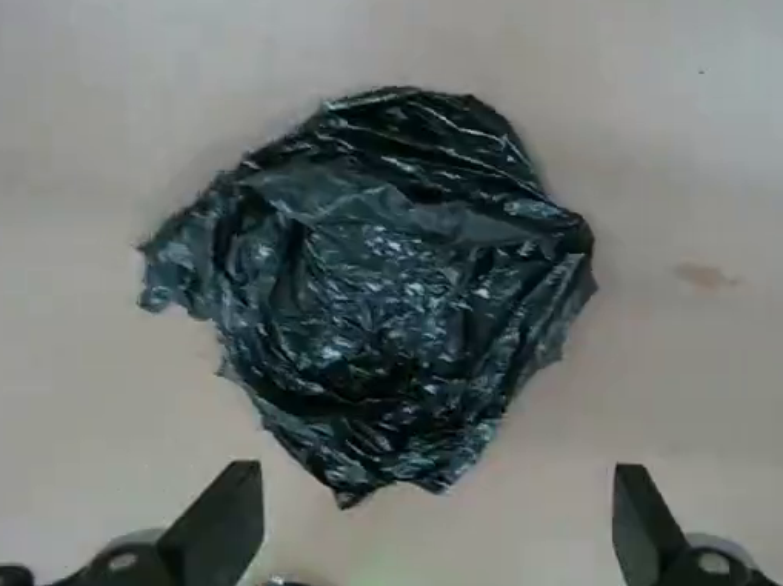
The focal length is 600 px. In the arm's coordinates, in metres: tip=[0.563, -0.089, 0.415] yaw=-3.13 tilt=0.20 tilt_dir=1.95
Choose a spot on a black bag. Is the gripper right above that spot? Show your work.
Black bag: at (386, 269)
Where the gripper would land: (439, 226)
Error right in the image ≈ -0.051 m
Error up in the image ≈ -0.066 m
Image right, in the arm's axes = (cos(yaw), sin(yaw)) = (cos(-3.13), sin(-3.13)) = (-1.000, -0.012)
Image up, in the arm's axes = (-sin(yaw), cos(yaw)) = (0.012, -1.000)
Move = error right × image right + error up × image up = -0.051 × (-1.000, -0.012) + (-0.066) × (0.012, -1.000) = (0.050, 0.067) m
New position = tip + move = (0.563, -0.089) + (0.050, 0.067) = (0.613, -0.022) m
Length of the move = √(0.050² + 0.067²) = 0.084 m
Lined up (within 0.02 m)? 0.084 ≥ 0.02, so no
